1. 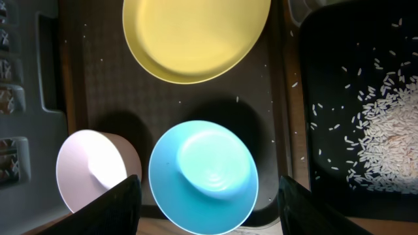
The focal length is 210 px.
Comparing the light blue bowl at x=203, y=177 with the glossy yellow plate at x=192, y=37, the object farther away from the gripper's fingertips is the glossy yellow plate.
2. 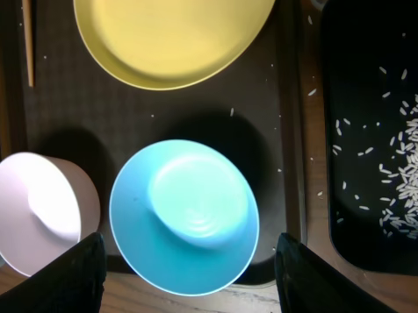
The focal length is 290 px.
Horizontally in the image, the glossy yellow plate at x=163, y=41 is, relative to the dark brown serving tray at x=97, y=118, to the right.
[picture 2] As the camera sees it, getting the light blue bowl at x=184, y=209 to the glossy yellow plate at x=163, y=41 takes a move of 0.019 m to the left, 0.152 m up and 0.004 m back.
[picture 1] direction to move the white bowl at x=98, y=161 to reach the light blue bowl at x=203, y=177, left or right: right
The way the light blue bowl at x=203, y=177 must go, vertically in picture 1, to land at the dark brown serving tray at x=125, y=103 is up.
